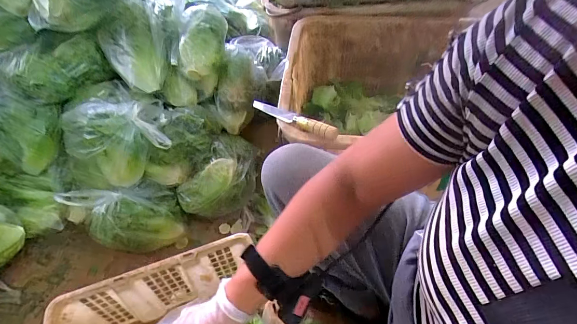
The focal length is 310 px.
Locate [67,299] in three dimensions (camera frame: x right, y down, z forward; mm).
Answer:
(-367, 228, 532)

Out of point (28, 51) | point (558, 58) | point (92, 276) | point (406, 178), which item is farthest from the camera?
point (92, 276)

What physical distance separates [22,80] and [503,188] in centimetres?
92.9

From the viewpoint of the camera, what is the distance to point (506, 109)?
0.211m

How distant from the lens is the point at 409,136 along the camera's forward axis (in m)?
0.292

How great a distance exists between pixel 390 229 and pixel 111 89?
729 millimetres

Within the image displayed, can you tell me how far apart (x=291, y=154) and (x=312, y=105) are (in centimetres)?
47.9

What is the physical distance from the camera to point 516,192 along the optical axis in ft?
0.681

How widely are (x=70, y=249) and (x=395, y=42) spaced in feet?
3.526

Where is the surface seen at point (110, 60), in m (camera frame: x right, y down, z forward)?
(-0.444, -0.254, 0.793)

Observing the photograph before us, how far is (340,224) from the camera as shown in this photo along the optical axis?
0.375 metres

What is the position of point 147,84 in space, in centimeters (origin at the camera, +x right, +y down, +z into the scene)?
(-36.0, -19.8, 80.7)

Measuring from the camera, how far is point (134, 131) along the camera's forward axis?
2.412 ft

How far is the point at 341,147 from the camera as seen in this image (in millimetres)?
586

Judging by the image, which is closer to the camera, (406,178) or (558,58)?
(558,58)

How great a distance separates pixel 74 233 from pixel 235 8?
1.037 metres

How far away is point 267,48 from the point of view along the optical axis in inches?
40.88

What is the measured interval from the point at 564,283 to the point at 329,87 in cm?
86.0

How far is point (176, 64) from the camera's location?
2.604 ft

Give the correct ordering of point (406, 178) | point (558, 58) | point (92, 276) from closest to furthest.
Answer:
point (558, 58) → point (406, 178) → point (92, 276)

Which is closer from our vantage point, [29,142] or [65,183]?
[29,142]

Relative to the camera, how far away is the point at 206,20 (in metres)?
0.824

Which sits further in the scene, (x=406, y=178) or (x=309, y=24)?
(x=309, y=24)
